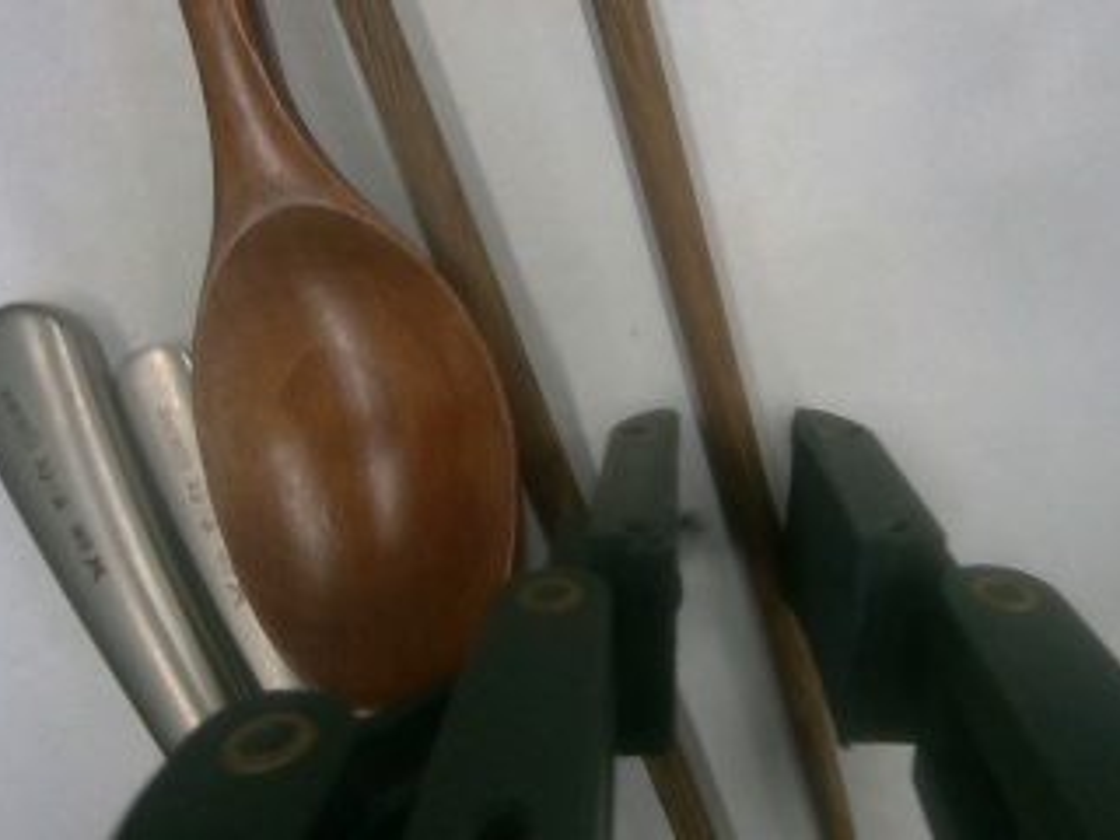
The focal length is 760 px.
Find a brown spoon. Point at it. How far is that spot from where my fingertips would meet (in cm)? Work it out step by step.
Where the fingertips would meet: pixel (727, 465), depth ≈ 11.2 cm
Brown spoon: pixel (351, 414), depth ≈ 8.6 cm
Ahead = object depth - fingertip depth = 8.6 - 11.2 = -2.6 cm
Right of the fingertips ≈ -4.4 cm
Down from the fingertips ≈ -0.7 cm
Total distance = √(ahead² + right² + down²) = √((-2.6)² + (-4.4)² + (-0.7)²) = 5.2 cm
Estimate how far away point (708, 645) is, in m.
0.11
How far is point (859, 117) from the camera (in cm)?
10.7
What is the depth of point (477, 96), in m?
0.11
